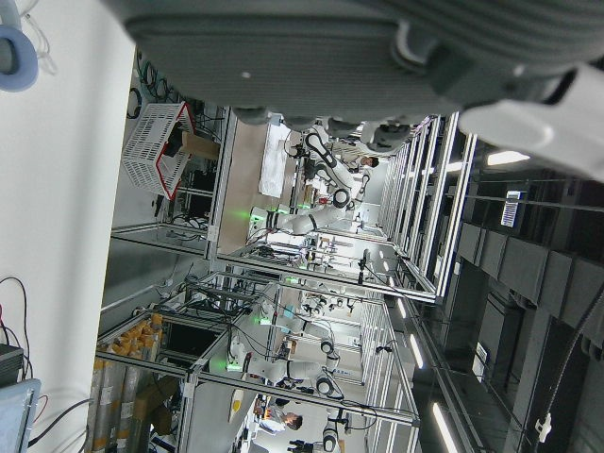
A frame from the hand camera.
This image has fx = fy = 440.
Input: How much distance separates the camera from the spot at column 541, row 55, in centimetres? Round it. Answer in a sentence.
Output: Relative to the camera, the spot at column 541, row 55 sits at a depth of 7 cm.
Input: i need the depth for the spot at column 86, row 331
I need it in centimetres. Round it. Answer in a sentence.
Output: The spot at column 86, row 331 is at a depth of 105 cm.
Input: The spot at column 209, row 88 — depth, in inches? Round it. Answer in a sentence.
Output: Measured from the camera, the spot at column 209, row 88 is 4 in away.
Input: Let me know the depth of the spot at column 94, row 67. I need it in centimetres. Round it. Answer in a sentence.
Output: In this image, the depth of the spot at column 94, row 67 is roughly 95 cm.
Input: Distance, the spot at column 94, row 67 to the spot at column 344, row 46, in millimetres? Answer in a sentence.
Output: As the crow flies, the spot at column 94, row 67 to the spot at column 344, row 46 is 1030 mm.
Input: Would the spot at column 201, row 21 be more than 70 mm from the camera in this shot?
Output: yes
